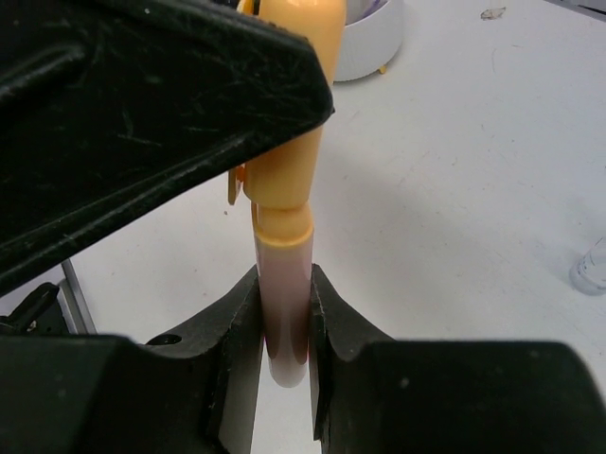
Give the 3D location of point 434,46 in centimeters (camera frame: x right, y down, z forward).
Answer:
(17.4, -24.8, 49.0)

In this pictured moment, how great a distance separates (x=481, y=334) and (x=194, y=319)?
306 mm

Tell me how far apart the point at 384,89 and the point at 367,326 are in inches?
17.98

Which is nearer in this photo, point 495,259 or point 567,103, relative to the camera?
point 495,259

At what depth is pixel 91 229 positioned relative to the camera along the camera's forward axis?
0.205 ft

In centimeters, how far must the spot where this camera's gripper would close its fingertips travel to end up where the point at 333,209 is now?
28.0

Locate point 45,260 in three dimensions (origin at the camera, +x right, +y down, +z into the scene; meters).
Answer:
(-0.044, 0.005, 0.063)

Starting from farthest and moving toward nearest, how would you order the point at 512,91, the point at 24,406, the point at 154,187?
the point at 512,91 > the point at 154,187 > the point at 24,406

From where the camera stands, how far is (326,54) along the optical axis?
0.07 meters

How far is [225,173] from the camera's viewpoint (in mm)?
493

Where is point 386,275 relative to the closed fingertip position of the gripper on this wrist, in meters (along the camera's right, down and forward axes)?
(0.090, 0.027, 0.222)

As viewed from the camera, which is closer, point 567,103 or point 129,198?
point 129,198

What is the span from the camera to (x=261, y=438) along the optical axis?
0.34 meters

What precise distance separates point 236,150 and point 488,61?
501 millimetres

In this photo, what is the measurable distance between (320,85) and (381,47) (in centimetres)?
45.3

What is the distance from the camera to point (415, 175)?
16.27 inches

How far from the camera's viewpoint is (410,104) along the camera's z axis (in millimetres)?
459

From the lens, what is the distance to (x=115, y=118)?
2.27 inches

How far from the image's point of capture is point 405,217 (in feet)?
1.29

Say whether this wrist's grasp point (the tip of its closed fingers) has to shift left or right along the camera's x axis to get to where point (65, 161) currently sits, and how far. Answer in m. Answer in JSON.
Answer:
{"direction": "left", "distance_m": 0.033}

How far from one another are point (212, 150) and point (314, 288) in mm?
63

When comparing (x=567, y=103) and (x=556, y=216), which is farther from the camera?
(x=567, y=103)

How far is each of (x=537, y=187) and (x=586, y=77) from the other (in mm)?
156

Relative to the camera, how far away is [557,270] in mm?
331

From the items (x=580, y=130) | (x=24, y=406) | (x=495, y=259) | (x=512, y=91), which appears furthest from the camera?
(x=512, y=91)

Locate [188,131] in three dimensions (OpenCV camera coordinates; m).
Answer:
(-0.019, -0.016, 0.060)

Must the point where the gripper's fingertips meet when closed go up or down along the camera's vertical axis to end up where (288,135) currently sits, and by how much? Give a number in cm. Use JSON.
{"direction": "up", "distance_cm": 3.3}
